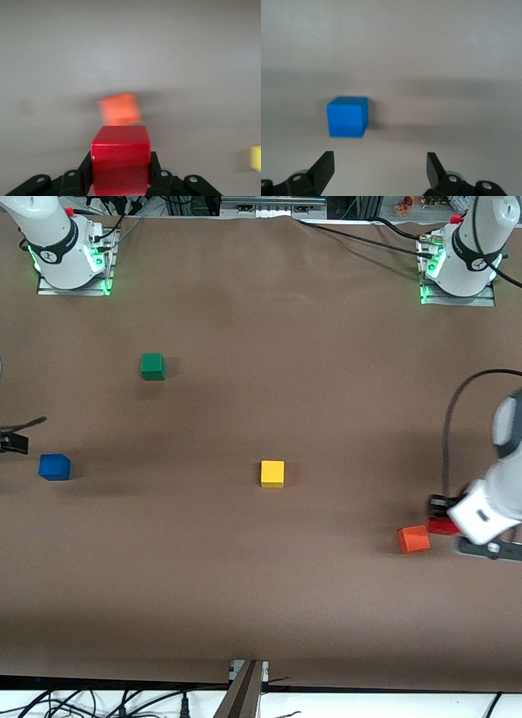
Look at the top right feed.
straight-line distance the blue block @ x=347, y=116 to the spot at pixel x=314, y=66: 9.9 centimetres
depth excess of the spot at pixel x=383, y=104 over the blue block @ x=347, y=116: 4.1 centimetres
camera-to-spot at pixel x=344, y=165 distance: 29.7 centimetres
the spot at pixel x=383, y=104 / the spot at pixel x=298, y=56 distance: 15.3 centimetres
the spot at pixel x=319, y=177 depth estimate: 11.9 centimetres
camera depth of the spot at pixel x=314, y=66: 24.5 centimetres
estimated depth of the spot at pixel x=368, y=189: 31.2 centimetres
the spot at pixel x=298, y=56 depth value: 24.1 centimetres
